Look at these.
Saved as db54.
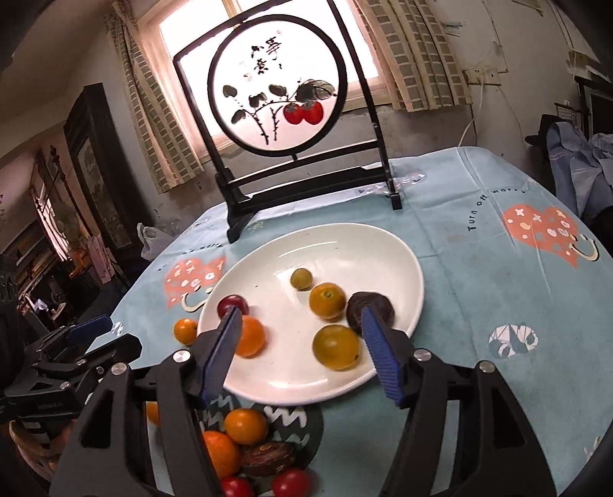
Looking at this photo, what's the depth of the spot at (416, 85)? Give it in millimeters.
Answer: 595
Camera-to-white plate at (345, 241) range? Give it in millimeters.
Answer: 323
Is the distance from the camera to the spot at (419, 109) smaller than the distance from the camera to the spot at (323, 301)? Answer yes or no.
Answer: no
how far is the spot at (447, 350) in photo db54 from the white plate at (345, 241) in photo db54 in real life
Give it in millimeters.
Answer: 200
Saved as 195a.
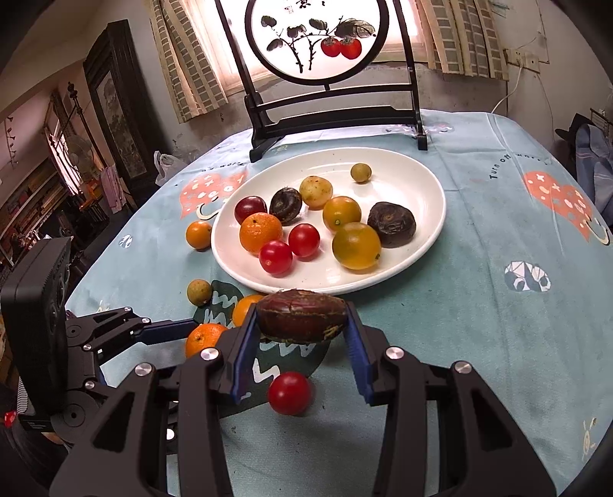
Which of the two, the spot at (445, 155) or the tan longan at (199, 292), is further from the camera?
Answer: spot at (445, 155)
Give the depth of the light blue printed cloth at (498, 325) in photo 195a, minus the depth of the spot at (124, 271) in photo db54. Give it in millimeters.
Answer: -1447
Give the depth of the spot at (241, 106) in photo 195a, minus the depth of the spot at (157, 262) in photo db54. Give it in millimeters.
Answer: 556
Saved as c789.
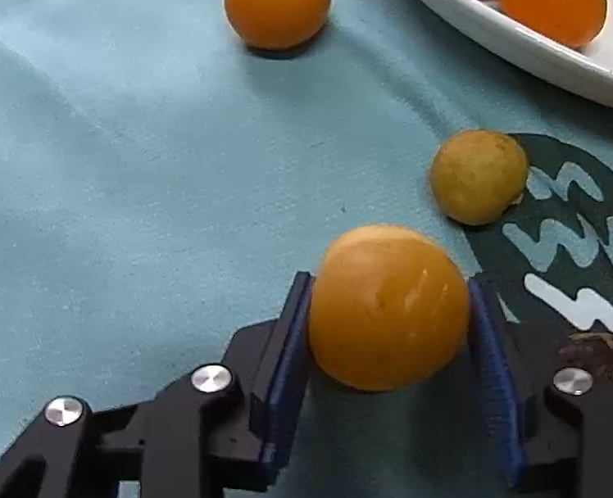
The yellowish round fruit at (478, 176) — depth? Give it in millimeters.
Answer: 129
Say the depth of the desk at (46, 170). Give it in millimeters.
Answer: 147
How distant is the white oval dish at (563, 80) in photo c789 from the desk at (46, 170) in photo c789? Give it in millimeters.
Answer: 171
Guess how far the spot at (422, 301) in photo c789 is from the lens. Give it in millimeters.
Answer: 100
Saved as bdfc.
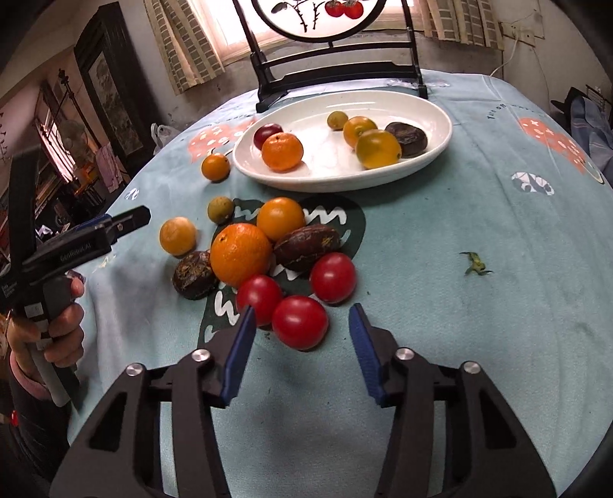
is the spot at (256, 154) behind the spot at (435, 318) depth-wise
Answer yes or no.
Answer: yes
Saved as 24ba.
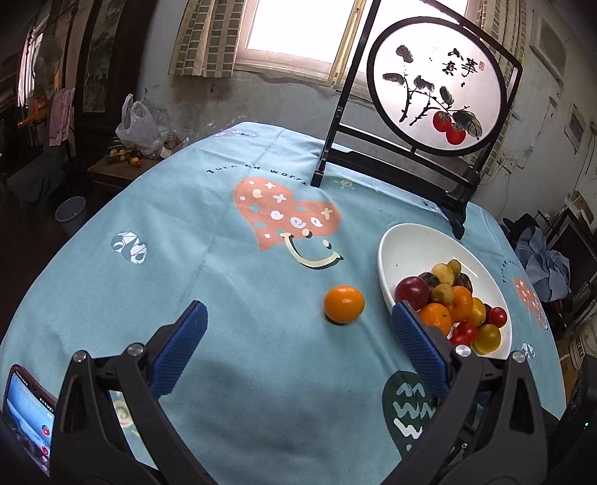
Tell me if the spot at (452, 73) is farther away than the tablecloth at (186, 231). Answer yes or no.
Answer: yes
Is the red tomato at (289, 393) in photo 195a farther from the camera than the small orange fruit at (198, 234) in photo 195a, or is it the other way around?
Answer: small orange fruit
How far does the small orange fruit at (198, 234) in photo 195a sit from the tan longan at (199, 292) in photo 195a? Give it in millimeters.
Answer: 94
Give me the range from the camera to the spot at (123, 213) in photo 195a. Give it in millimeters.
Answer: 1532
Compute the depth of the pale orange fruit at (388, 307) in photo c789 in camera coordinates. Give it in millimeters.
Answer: 100
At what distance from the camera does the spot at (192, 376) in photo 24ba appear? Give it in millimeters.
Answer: 140
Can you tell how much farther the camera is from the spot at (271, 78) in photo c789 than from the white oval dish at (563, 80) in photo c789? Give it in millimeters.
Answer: 26
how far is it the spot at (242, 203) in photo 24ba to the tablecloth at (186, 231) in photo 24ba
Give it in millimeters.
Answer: 87
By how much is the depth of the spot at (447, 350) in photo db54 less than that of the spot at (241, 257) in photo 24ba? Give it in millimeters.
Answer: 77
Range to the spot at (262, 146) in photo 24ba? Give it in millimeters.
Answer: 478
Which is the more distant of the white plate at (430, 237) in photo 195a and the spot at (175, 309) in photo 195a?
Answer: spot at (175, 309) in photo 195a
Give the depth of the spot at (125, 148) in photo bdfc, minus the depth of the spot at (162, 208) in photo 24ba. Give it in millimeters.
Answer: 1056
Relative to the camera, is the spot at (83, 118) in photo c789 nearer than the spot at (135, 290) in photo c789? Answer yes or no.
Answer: no
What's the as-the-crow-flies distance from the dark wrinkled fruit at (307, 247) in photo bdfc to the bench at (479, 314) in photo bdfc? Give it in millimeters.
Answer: 113
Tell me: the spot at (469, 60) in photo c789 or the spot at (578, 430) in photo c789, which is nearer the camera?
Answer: spot at (578, 430) in photo c789
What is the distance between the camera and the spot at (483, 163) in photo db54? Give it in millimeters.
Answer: 377
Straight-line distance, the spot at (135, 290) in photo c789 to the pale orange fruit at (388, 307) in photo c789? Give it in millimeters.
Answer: 70
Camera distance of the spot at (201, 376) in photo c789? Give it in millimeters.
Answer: 87
